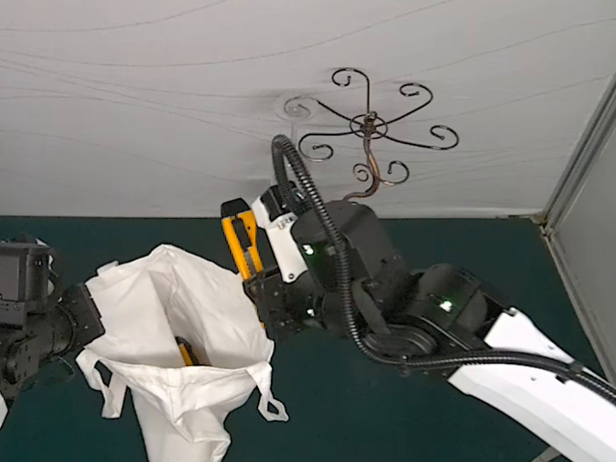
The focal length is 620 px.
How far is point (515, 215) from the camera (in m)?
1.282
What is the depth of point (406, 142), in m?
0.908
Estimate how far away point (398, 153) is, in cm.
89.6
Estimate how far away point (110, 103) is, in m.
1.087
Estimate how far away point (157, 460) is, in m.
0.889
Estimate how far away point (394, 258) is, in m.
0.513
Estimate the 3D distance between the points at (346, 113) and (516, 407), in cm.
59.6
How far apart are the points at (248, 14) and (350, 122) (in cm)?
23.1
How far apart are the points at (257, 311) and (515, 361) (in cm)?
25.2
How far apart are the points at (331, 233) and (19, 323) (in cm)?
30.6
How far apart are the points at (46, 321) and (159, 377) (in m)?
0.144
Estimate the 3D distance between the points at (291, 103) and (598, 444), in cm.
65.4
